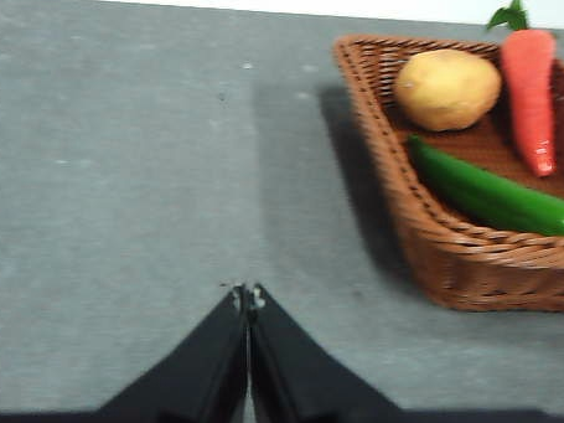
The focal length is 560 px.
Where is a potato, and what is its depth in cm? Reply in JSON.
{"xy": [449, 88], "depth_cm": 41.0}
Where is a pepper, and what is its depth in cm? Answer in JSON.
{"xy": [506, 197], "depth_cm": 32.5}
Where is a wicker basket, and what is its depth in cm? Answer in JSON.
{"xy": [487, 264], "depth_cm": 24.7}
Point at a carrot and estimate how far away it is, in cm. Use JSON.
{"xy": [531, 96], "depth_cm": 42.8}
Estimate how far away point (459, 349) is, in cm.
27.7
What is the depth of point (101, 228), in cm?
33.0
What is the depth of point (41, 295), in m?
0.28
